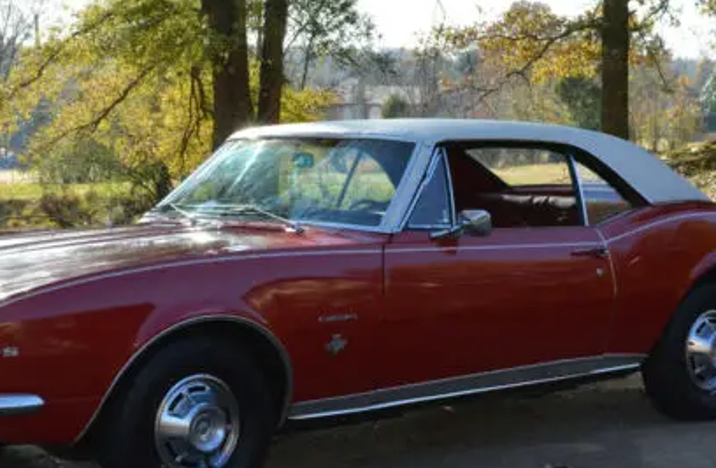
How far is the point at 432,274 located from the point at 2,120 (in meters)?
20.3

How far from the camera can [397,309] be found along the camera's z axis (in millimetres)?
5760

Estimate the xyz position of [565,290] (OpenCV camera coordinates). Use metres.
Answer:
(1.04, 0.28, 6.50)

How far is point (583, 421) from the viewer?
7.27 meters

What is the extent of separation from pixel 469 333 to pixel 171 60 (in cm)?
1576

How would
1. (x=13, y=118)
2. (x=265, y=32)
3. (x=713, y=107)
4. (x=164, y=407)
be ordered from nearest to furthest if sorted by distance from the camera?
(x=164, y=407), (x=265, y=32), (x=13, y=118), (x=713, y=107)

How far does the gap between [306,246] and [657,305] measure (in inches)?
92.3

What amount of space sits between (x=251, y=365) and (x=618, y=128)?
15.4 metres

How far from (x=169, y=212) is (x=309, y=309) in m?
1.37

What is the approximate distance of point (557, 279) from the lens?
254 inches

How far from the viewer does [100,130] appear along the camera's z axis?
26985 millimetres

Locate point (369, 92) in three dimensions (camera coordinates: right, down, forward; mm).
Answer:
(432, -5467, 49983)

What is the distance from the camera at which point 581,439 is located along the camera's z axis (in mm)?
6832

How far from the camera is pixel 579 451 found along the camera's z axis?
6551mm

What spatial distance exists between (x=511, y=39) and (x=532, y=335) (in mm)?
18579

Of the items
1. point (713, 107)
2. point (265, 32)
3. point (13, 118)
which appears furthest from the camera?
point (713, 107)

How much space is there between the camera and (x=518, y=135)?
6825mm

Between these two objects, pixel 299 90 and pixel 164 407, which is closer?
pixel 164 407

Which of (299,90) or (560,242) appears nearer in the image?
(560,242)

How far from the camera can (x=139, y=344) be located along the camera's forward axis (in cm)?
488

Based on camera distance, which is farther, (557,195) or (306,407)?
(557,195)

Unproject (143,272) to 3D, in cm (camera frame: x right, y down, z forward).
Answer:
(-83, 15, 498)

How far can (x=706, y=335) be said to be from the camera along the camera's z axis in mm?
7266
